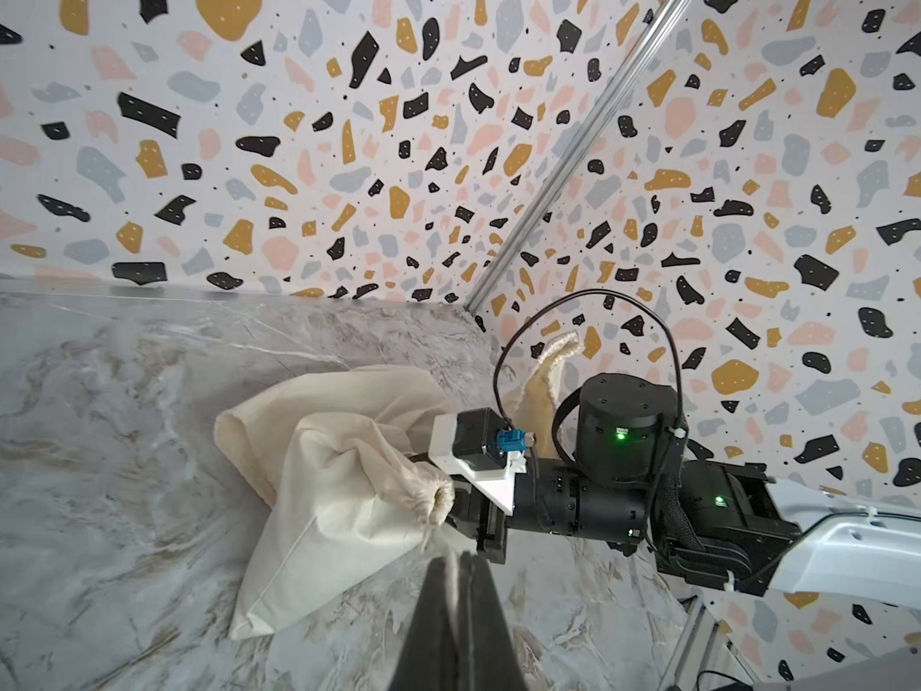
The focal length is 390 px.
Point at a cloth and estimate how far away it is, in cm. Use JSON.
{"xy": [320, 440], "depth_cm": 33.2}
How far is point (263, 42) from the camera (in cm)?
41.5
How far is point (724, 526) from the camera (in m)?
0.270
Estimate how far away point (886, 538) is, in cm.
25.9
